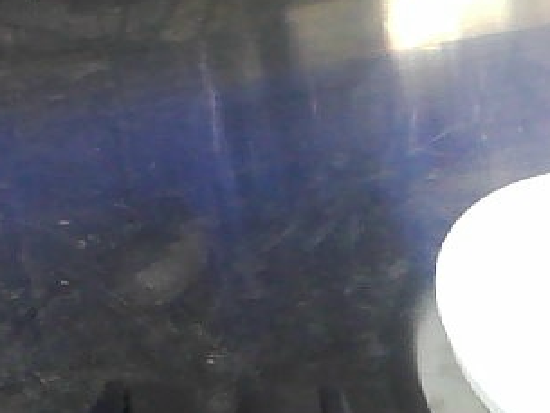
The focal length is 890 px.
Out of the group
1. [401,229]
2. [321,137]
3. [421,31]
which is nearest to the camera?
[401,229]

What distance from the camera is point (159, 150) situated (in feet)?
1.47

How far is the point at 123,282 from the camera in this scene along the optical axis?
37.6cm

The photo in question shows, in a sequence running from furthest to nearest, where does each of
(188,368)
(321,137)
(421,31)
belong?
(421,31) → (321,137) → (188,368)

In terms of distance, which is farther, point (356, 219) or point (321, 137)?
point (321, 137)

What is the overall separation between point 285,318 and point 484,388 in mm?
82

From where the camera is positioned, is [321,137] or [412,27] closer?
[321,137]

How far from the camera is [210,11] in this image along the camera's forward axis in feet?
1.83

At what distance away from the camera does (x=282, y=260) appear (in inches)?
15.46

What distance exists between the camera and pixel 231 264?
15.30 inches

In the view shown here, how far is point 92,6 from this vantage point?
553 mm

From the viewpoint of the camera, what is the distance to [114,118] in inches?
18.37

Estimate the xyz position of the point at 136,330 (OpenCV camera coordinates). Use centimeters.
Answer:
(-5.6, 5.0, 35.6)

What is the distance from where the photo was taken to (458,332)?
0.34 meters

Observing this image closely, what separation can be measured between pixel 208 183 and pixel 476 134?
144 mm

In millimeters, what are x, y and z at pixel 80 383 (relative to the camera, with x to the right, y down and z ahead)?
(-74, 67, 333)

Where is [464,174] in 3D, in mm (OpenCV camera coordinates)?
(91, -15, 450)

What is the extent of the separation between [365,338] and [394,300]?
2.6cm

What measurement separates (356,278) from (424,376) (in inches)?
2.22

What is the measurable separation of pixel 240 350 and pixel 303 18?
0.27 metres

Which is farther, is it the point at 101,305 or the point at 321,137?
the point at 321,137

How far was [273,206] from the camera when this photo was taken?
42.1cm

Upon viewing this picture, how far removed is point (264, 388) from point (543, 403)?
103 mm
